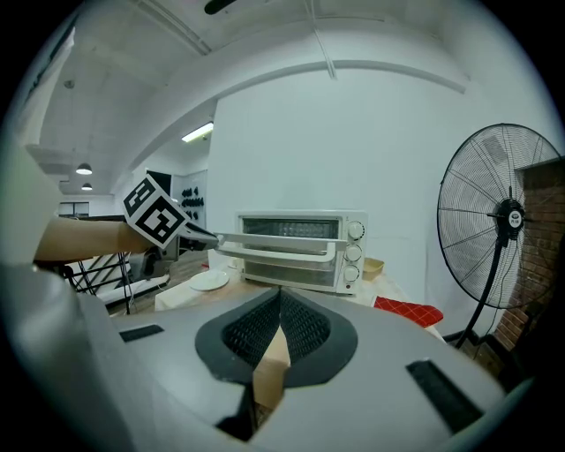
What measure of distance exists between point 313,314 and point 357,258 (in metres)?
0.326

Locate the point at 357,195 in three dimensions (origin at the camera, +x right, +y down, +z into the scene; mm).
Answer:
(403, -149, 648)

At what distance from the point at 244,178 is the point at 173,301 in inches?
30.61

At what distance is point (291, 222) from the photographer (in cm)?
43.2

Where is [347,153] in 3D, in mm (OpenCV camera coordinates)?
(359, -389, 645)

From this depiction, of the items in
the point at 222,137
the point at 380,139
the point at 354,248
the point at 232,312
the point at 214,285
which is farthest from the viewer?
the point at 222,137

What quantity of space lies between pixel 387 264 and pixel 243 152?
3.766 feet

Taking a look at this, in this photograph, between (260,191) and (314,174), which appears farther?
(260,191)

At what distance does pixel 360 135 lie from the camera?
0.608m

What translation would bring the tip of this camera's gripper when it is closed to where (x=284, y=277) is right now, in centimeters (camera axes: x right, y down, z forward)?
(1.5, 13.2, 32.9)

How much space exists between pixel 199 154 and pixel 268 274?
409.6 centimetres

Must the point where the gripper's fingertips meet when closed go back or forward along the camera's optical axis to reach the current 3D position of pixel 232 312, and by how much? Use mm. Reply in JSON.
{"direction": "back", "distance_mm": 37}

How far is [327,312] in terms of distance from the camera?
0.229 ft

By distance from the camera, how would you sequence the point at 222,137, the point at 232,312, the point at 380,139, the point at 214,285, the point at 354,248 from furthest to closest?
the point at 222,137 > the point at 380,139 > the point at 214,285 > the point at 354,248 > the point at 232,312

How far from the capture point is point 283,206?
2.569 ft

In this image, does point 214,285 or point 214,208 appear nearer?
point 214,285

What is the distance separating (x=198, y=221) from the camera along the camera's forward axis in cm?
350.4

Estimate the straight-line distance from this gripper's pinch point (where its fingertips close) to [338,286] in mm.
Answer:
342

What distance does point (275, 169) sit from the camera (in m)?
0.782

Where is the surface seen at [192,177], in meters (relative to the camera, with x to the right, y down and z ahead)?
(-2.730, -1.378, 3.458)

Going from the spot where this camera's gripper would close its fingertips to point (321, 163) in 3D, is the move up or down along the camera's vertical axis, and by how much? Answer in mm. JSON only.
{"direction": "up", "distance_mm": 389}

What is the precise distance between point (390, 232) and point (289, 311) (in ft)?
2.525

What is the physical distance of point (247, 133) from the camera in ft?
2.714

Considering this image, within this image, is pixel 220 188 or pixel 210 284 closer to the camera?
pixel 210 284

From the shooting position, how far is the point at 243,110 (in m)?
0.827

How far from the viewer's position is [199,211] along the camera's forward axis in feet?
11.293

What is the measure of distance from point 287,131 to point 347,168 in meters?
0.431
